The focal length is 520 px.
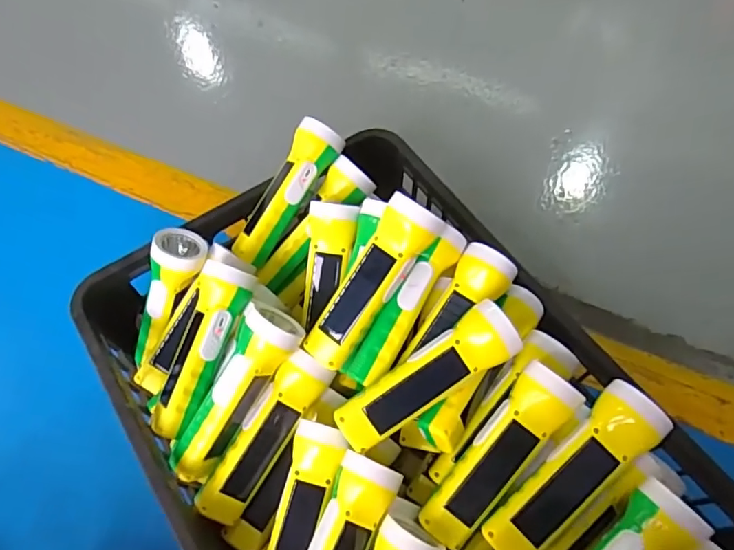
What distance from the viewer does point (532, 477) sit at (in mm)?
424

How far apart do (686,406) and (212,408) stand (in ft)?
1.707

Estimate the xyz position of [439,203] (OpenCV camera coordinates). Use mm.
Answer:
(81, -80, 582)

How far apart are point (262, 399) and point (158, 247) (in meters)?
0.185

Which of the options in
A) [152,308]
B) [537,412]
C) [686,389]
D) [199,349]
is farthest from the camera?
[686,389]

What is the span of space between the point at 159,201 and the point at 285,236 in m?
0.299

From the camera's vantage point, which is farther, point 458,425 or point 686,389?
point 686,389

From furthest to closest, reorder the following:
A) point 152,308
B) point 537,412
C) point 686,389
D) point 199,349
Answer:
point 686,389 → point 152,308 → point 199,349 → point 537,412

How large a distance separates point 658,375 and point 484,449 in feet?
1.015

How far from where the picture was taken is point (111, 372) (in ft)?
1.620

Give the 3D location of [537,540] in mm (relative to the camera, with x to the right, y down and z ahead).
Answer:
(130, 203, 402)

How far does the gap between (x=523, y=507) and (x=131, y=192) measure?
66.5 cm

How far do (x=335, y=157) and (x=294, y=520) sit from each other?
0.361 metres

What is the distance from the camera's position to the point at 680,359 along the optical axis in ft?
2.051

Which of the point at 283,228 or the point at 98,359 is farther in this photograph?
the point at 283,228

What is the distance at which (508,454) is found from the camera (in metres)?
0.429

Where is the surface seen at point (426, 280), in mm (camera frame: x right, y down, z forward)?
(54, 5, 481)

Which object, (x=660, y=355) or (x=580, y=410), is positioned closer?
(x=580, y=410)

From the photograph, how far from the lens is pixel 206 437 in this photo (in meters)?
0.462

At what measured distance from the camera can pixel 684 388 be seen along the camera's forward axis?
2.004 feet

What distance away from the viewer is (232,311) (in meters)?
0.500

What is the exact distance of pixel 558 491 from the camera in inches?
16.09

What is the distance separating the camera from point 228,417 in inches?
18.10
